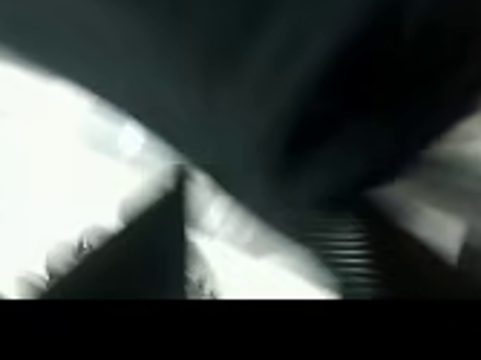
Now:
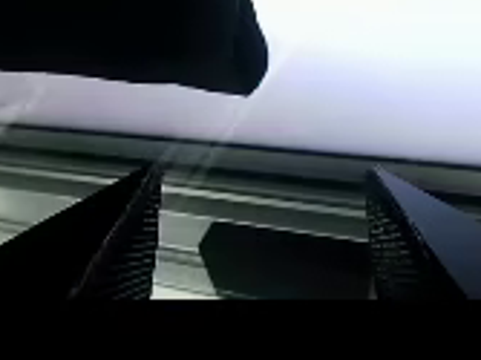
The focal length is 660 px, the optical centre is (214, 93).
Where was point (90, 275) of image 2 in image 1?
on the gripper
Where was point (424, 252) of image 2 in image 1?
on the gripper
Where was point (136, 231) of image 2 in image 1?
on the gripper
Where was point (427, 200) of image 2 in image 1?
on the gripper
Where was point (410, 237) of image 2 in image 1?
on the gripper
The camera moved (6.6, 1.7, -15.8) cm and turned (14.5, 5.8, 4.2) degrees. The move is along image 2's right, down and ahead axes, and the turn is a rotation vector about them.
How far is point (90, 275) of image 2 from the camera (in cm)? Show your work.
Match in image 1: it moves with the camera, so can't triangulate
Depth: about 13.0 cm
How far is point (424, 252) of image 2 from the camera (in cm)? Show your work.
Match in image 1: it moves with the camera, so can't triangulate
Depth: about 13.9 cm
